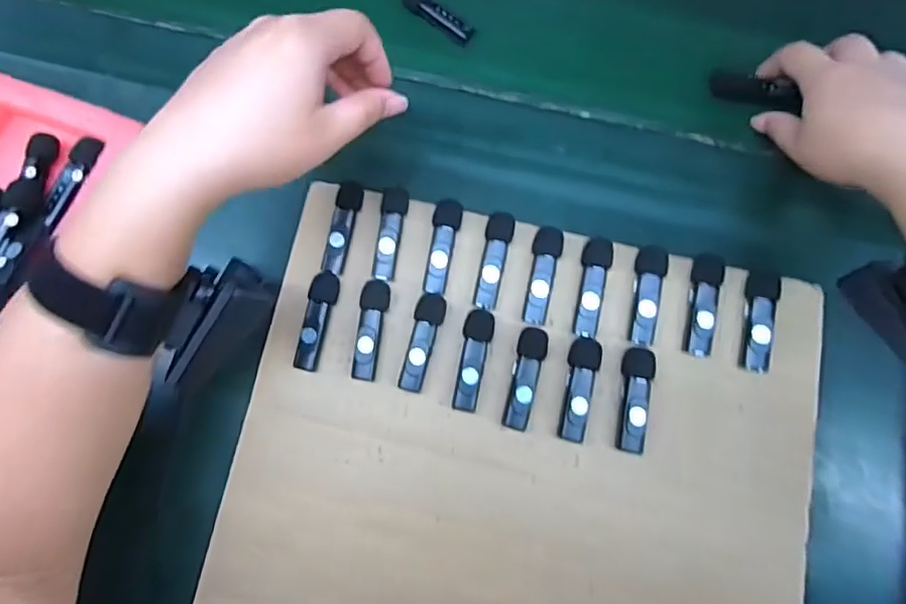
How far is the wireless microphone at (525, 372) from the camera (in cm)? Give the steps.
Opposite edges: (536, 327), (515, 429)
True size across the line of sight ≈ 6.7 cm
Size in pixels = √((536 − 515)² + (429 − 327)²) = 104 px
Focal length ≈ 570 px
Depth = focal length × true size ÷ size in pixels = 570 × 6.7 ÷ 104 = 36.7 cm
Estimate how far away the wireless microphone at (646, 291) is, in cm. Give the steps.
Opposite edges: (654, 246), (636, 345)
True size across the line of sight ≈ 6.6 cm
Size in pixels = √((654 − 636)² + (345 − 246)²) = 101 px
Depth = focal length × true size ÷ size in pixels = 570 × 6.6 ÷ 101 = 37.2 cm
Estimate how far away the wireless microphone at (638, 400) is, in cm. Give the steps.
Opposite edges: (641, 347), (633, 454)
True size across the line of sight ≈ 6.8 cm
Size in pixels = √((641 − 633)² + (454 − 347)²) = 107 px
Depth = focal length × true size ÷ size in pixels = 570 × 6.8 ÷ 107 = 36.2 cm
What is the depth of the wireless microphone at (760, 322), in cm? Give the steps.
Opposite edges: (764, 272), (757, 373)
True size across the line of sight ≈ 6.5 cm
Size in pixels = √((764 − 757)² + (373 − 272)²) = 101 px
Depth = focal length × true size ÷ size in pixels = 570 × 6.5 ÷ 101 = 36.7 cm
